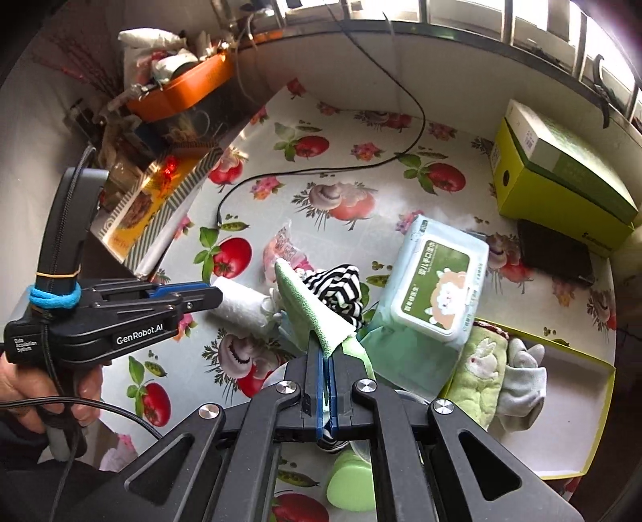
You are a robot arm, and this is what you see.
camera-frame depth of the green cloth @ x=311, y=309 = 12.3cm
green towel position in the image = x=480, y=370
